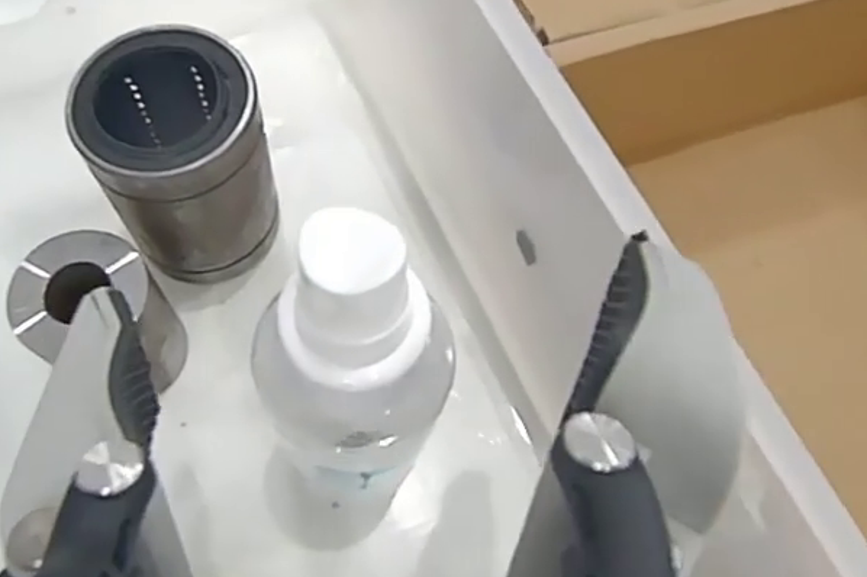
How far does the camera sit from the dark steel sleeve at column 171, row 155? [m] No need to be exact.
0.18

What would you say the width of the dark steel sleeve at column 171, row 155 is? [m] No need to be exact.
0.05

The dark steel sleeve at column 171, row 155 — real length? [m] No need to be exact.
0.08

